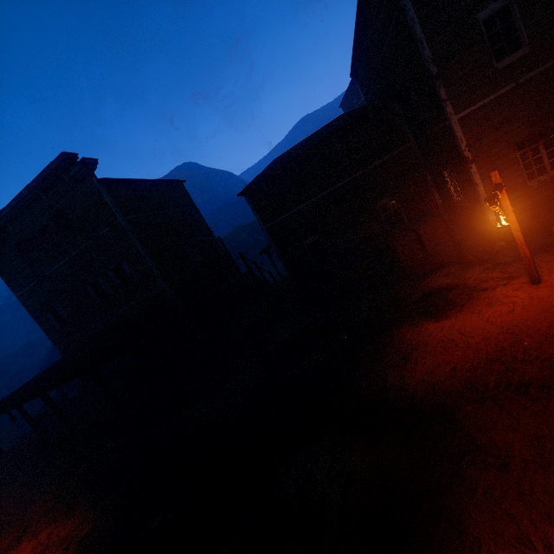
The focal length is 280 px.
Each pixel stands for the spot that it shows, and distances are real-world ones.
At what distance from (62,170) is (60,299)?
25.2 ft

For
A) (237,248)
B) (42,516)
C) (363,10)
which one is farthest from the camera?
(237,248)

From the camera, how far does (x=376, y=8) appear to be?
10.8m

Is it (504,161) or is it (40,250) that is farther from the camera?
(40,250)

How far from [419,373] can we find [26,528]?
1454cm

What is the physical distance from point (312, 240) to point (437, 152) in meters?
6.54

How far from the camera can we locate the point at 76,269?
622 inches

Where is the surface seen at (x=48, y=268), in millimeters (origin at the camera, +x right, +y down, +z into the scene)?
(-13355, -481, 16219)

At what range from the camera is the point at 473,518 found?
3986mm

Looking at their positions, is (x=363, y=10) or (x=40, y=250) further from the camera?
(x=40, y=250)

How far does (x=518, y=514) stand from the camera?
12.4 feet

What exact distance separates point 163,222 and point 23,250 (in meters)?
8.04

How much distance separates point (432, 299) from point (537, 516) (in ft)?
22.4

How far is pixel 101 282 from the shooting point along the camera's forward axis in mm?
15641

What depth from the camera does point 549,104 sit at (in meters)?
8.66

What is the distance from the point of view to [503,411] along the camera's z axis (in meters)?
5.10

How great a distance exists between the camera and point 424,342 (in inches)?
312

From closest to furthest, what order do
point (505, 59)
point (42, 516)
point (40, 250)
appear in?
point (505, 59) < point (42, 516) < point (40, 250)

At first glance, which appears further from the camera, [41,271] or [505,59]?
[41,271]

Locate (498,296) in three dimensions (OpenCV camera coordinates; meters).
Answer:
(6.42, 0.57, 8.05)

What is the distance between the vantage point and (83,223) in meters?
14.7

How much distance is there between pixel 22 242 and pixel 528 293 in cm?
2330

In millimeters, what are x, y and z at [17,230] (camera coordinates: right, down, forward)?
(-14792, -2642, 15805)
